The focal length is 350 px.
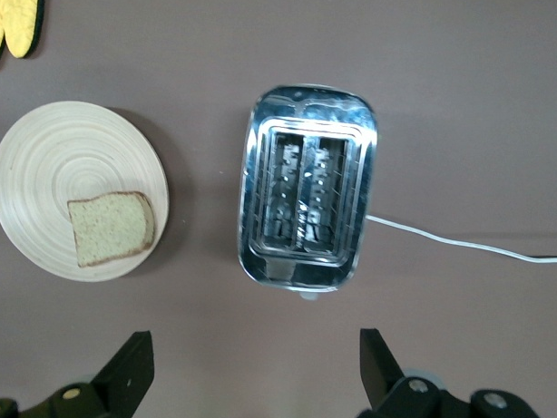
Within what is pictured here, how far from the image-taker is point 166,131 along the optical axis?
59.3 cm

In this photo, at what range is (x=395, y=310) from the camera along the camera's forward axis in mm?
624

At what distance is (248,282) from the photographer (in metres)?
0.630

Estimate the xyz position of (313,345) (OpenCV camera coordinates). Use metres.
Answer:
(0.064, 0.252, 0.644)

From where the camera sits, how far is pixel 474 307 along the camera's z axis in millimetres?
616

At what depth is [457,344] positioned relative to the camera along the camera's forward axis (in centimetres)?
62.9

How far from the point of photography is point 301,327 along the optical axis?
63.9 centimetres

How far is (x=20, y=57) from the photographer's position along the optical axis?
1.893ft

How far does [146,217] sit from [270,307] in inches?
10.57

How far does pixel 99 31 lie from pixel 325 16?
36.8 centimetres

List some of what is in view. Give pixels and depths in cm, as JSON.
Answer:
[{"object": "plate", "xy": [60, 152], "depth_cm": 59.0}, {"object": "toast", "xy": [109, 228], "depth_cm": 60.7}]

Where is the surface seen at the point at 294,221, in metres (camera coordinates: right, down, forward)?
(0.020, 0.016, 0.435)

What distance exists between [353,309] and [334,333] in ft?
0.187

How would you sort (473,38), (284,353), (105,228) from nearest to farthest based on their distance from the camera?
(473,38) < (105,228) < (284,353)

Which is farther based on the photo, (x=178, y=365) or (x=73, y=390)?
(x=178, y=365)

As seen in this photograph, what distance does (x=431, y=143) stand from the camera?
572 mm

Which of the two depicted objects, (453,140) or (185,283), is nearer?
(453,140)

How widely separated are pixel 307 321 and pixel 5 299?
56.9 cm
